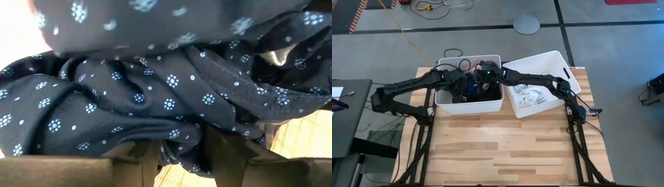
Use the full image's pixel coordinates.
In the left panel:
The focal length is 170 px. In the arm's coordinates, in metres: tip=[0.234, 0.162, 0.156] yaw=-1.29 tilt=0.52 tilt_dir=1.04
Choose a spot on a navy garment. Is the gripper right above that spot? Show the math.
Navy garment: pixel (181, 140)
Spot straight below the gripper: (183, 124)
Offset right in the image ~ 0.008 m
Offset up in the image ~ -0.002 m
Image right, in the arm's axes = (cos(yaw), sin(yaw)) = (cos(-1.29), sin(-1.29)) = (0.277, -0.961)
Image up, in the arm's axes = (-sin(yaw), cos(yaw)) = (0.961, 0.277)
Move = offset right * image right + offset up * image up = 0.008 * (0.277, -0.961) + (-0.002) * (0.961, 0.277) = (0.000, -0.008) m
Target = tip + move = (0.234, 0.162) + (0.000, -0.008) = (0.234, 0.154) m
Length of the move = sqrt(0.000**2 + (-0.008)**2) = 0.008 m
Lined up (within 0.02 m)? 0.008 < 0.02, so yes
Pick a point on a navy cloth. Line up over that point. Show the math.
Navy cloth: pixel (176, 104)
Spot straight below the gripper: (183, 124)
Offset right in the image ~ 0.007 m (measured in the arm's xy plane; from this camera angle, the point appears left of the landing spot)
Offset up in the image ~ 0.015 m
Image right, in the arm's axes = (cos(yaw), sin(yaw)) = (cos(-1.29), sin(-1.29)) = (0.277, -0.961)
Image up, in the arm's axes = (-sin(yaw), cos(yaw)) = (0.961, 0.277)
Move = offset right * image right + offset up * image up = 0.007 * (0.277, -0.961) + 0.015 * (0.961, 0.277) = (0.016, -0.003) m
Target = tip + move = (0.234, 0.162) + (0.016, -0.003) = (0.250, 0.159) m
Length of the move = sqrt(0.016**2 + (-0.003)**2) = 0.016 m
Already lined up (within 0.02 m)? 0.016 < 0.02, so yes
